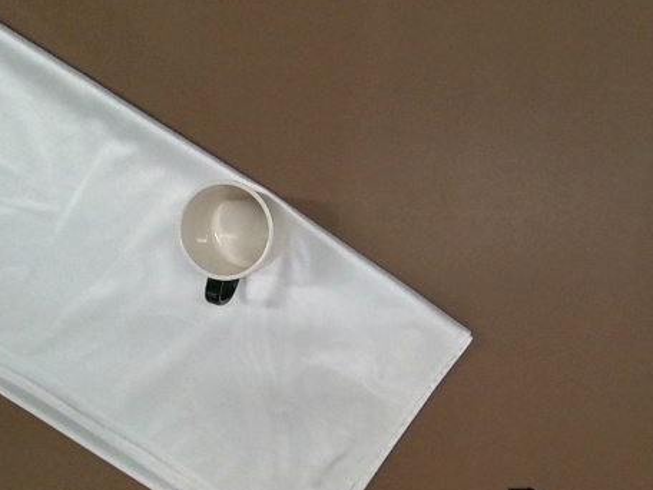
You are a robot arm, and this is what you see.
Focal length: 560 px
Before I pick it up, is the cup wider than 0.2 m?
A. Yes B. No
B
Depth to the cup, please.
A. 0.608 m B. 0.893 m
A
